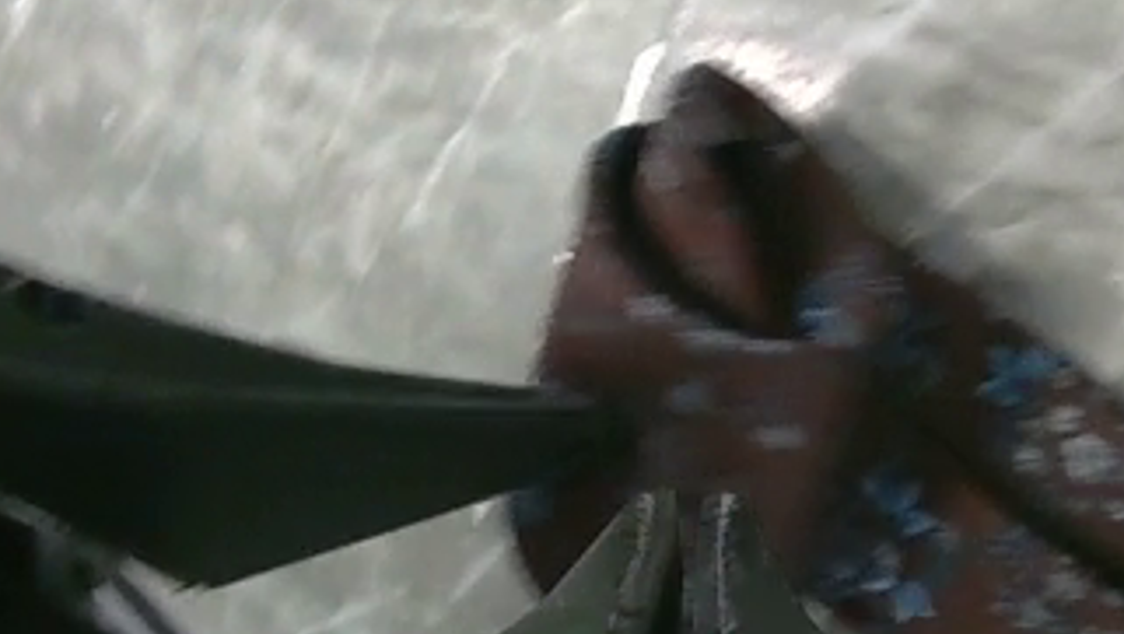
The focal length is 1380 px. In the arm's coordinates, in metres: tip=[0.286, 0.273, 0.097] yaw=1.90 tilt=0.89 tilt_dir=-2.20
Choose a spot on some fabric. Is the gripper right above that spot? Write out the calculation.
Fabric: pixel (943, 478)
Going straight down, the gripper lands at: (1004, 399)
Gap right in the picture ≈ -0.009 m
Gap up in the picture ≈ -0.013 m
Picture right, in the arm's axes = (cos(yaw), sin(yaw)) = (cos(1.90), sin(1.90)) = (-0.323, 0.946)
Picture up, in the arm's axes = (-sin(yaw), cos(yaw)) = (-0.946, -0.323)
Move = gap right × picture right + gap up × picture up = -0.009 × (-0.323, 0.946) + (-0.013) × (-0.946, -0.323) = (0.015, -0.004) m
Target = tip + move = (0.286, 0.273) + (0.015, -0.004) = (0.301, 0.269) m
Length of the move = √(0.015² + (-0.004)²) = 0.016 m
Lined up (within 0.02 m)? 0.016 < 0.02, so yes
